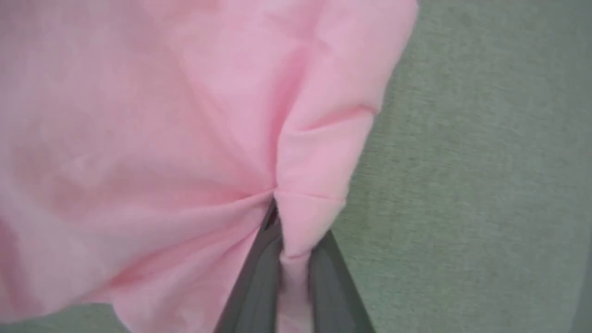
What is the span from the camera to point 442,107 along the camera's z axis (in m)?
0.13

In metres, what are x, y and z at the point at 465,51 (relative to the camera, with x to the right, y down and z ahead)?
(0.103, -0.069, 0.133)

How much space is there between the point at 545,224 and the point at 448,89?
0.10m

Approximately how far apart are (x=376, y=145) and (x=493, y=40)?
4.20 inches

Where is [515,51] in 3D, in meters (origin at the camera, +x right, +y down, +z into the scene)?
(0.141, -0.074, 0.138)

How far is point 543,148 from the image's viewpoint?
13.2cm

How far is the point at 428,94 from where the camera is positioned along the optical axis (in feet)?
0.42

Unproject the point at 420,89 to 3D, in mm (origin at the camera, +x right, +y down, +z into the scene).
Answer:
(70, -43, 126)

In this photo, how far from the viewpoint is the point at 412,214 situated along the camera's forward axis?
0.12m

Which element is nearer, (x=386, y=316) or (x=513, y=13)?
(x=386, y=316)

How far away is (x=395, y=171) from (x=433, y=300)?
0.07m

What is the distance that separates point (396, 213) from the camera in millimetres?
122

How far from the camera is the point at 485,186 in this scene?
12.6 cm

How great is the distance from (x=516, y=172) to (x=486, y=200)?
0.088ft

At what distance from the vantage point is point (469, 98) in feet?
0.43

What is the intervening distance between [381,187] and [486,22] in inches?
5.06

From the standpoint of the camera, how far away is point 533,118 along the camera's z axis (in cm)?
13.4

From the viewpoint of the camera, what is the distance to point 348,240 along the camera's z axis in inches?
4.72

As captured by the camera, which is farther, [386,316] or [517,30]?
[517,30]

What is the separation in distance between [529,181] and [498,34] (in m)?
0.09
